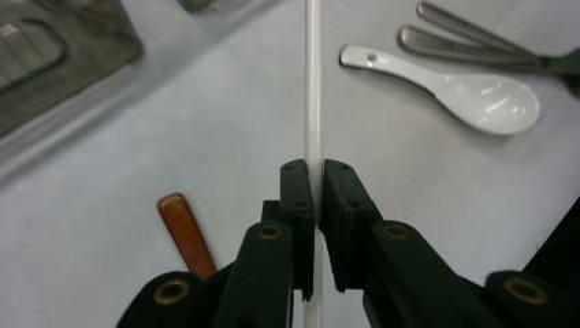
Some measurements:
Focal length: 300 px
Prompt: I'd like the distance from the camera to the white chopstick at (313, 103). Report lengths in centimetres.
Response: 8.7 cm.

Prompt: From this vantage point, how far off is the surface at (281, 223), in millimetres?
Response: 76 mm.

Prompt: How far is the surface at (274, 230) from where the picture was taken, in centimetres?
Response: 7.3 cm.

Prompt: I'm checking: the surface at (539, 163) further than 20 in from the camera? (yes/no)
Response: No.

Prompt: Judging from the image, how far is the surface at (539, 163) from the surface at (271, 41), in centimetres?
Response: 21.2 cm.

